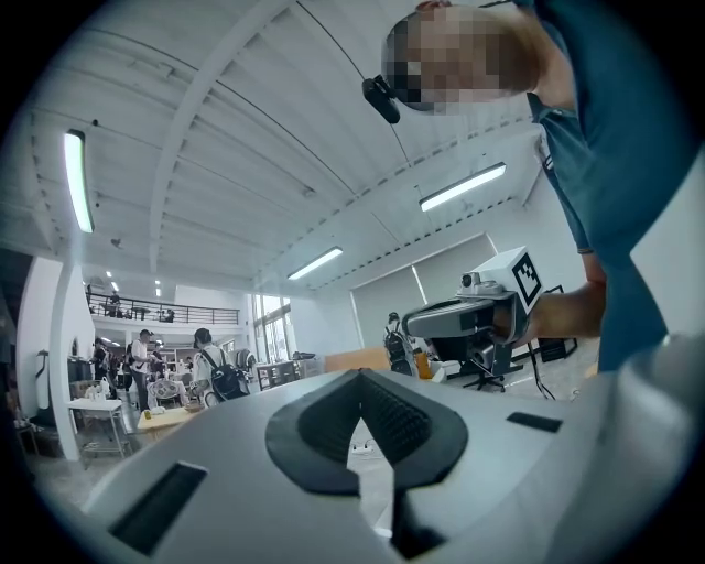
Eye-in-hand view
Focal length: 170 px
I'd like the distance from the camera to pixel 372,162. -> approx. 1489 millimeters
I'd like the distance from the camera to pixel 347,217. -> approx. 2226 millimeters
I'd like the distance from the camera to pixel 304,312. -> approx. 4941 millimeters
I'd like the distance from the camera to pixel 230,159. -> approx. 1039 millimeters
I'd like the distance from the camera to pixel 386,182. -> approx. 1767 millimeters
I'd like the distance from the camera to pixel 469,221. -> approx. 2902 millimeters
